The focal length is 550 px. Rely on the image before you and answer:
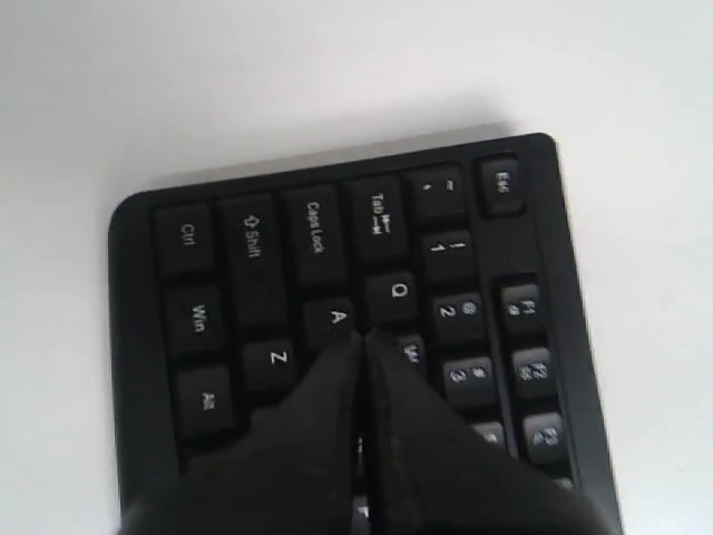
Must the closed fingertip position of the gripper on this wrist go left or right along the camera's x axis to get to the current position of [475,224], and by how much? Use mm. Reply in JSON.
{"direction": "right", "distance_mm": 35}

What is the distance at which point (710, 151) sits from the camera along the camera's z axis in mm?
189

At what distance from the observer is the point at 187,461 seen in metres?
0.160

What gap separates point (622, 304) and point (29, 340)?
0.192m

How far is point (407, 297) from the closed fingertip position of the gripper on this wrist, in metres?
0.048

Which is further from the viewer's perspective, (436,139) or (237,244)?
(436,139)

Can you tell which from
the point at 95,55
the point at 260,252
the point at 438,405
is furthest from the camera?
the point at 95,55

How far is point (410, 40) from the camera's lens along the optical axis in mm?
188

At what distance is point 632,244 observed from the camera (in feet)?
0.610

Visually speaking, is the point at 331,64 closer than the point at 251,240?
No

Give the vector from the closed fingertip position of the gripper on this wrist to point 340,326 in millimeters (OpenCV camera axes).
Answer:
(-6, -10, 41)

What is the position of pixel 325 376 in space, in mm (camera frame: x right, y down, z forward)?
(-5, 22, 93)

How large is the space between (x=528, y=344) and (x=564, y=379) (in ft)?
0.048

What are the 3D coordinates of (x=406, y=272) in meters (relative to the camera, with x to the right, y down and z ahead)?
(0.015, 0.008, 0.164)

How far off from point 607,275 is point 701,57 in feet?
0.273

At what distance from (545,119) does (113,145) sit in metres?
0.144

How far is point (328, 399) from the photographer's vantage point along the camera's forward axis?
84mm

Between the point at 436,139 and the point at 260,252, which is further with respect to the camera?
the point at 436,139

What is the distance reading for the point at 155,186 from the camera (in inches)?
7.11

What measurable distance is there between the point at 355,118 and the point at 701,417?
0.152m

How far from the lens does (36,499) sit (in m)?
0.172

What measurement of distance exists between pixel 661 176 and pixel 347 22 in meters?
0.119

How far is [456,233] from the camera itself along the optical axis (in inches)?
6.46

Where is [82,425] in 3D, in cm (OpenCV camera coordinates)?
(-8.5, 5.7, 17.4)

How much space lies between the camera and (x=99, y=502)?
0.173 metres

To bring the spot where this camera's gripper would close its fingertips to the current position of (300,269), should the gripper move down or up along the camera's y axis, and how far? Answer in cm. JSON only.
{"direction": "up", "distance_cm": 2.7}

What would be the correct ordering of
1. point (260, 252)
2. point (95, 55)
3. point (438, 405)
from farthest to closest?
point (95, 55)
point (260, 252)
point (438, 405)
